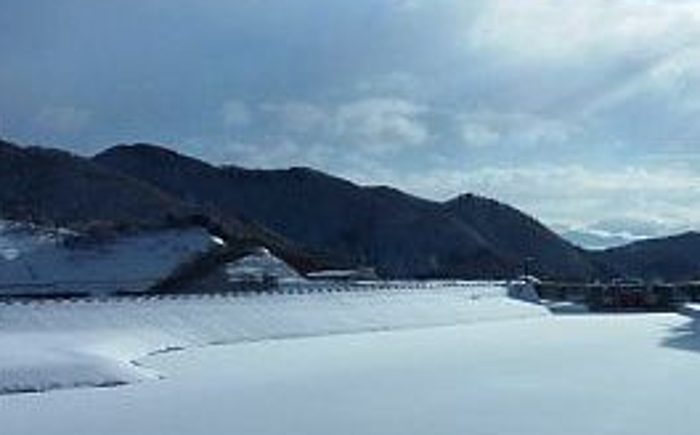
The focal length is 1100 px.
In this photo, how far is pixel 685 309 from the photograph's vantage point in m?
67.8

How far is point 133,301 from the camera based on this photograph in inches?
1880

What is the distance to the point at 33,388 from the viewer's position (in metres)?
30.2

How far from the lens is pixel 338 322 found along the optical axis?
5315 cm

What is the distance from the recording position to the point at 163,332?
43.9 metres

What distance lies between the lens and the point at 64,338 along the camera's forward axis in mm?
38149
